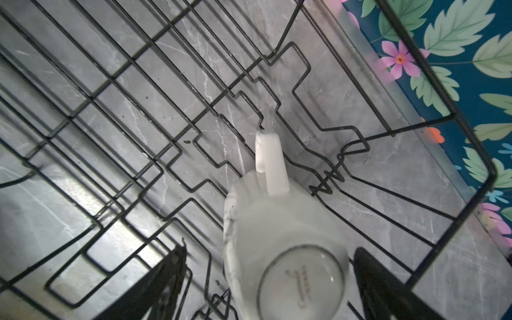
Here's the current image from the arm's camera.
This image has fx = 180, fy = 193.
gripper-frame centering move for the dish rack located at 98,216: left by 0.18 m / down by 0.05 m
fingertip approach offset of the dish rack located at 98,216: 0.08 m
